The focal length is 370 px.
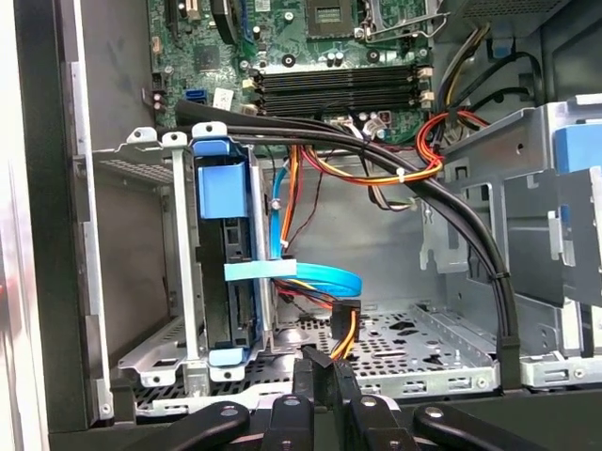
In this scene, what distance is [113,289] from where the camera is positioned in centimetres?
23.1

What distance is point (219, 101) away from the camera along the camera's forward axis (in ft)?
0.844

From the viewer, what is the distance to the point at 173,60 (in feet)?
1.064

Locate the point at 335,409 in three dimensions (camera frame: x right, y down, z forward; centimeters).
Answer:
(1.4, 7.2, 14.9)

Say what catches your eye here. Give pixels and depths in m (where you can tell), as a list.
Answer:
- flat blue cable (310, 274)
- disk (223, 188): 0.187 m
- cage (180, 281)

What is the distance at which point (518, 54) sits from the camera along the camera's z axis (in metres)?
0.289

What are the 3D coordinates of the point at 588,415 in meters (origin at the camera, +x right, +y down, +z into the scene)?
(0.135, 0.088, 0.174)

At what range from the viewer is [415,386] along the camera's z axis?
177 mm

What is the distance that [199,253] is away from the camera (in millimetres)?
191

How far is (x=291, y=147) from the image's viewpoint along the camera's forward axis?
0.270 meters

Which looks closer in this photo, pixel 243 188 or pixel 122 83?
pixel 243 188

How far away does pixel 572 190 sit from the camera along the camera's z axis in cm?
16.8

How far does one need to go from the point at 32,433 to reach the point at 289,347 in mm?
283

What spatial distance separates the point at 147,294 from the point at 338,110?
21.7 cm

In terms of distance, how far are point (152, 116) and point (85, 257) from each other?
0.189 meters

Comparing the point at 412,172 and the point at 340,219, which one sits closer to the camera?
the point at 412,172

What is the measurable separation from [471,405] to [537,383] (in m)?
0.036
